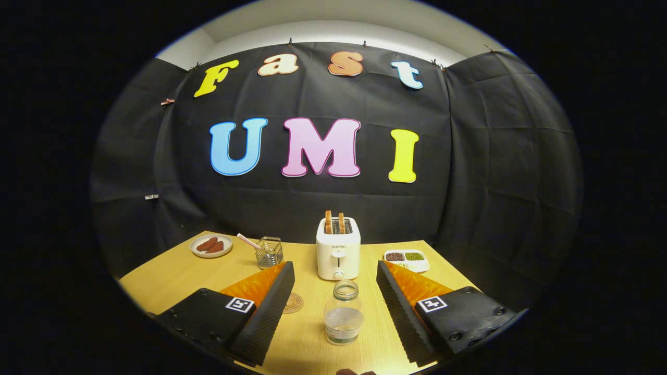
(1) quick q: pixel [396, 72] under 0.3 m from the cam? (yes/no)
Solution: no
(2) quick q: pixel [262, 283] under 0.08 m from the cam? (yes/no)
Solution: no
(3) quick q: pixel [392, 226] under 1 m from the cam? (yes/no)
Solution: yes
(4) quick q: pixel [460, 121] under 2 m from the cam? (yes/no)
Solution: yes
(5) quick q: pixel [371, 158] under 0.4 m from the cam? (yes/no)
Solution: no
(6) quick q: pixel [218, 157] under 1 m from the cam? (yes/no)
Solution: yes
